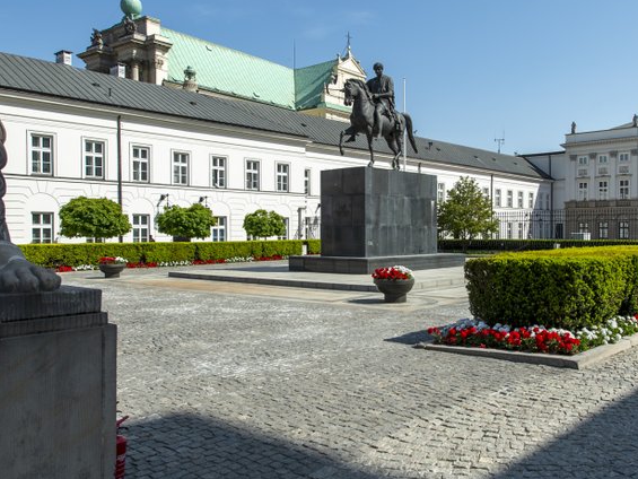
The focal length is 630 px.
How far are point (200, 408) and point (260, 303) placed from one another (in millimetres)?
9094

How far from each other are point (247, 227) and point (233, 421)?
37.3m

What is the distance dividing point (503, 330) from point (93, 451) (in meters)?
7.14

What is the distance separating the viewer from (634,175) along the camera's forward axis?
252 feet

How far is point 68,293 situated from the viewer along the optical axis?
10.9 feet

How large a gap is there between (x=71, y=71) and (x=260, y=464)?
4266cm

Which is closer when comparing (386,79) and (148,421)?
(148,421)

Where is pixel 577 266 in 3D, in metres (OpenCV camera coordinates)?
(3.98, 0.41, 9.34)

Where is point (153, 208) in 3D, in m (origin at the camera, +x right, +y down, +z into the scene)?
(-10.96, -2.05, 42.86)

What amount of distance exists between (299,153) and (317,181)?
3648 millimetres

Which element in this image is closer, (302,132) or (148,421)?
(148,421)

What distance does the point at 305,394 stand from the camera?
704cm

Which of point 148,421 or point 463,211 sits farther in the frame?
point 463,211

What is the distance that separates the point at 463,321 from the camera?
1009 centimetres

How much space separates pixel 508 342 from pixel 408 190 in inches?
603

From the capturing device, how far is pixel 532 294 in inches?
373

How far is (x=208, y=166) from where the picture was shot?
4628 centimetres

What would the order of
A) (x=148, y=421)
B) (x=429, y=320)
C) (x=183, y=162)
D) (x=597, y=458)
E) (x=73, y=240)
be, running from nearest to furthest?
(x=597, y=458)
(x=148, y=421)
(x=429, y=320)
(x=73, y=240)
(x=183, y=162)

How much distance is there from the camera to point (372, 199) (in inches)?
885

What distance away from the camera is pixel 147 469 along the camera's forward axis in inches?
195

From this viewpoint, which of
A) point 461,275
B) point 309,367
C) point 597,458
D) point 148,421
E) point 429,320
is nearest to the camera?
point 597,458

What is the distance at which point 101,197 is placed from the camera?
38769mm

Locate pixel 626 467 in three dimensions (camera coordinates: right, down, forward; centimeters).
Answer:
(241, 179, 471)
